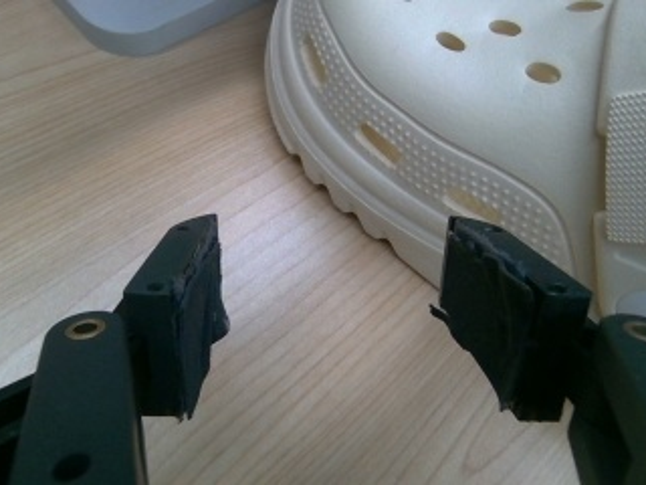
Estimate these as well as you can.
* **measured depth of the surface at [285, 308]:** 152mm
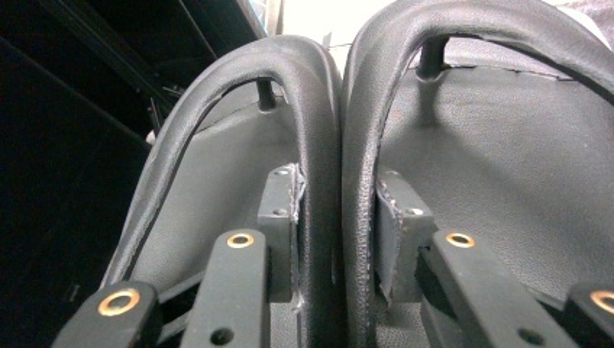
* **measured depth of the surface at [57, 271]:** 1084mm
